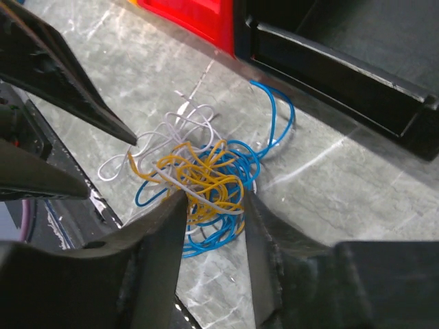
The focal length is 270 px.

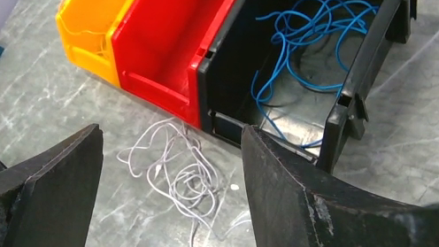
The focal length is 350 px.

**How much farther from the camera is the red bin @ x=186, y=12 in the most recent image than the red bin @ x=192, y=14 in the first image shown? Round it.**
0.24 metres

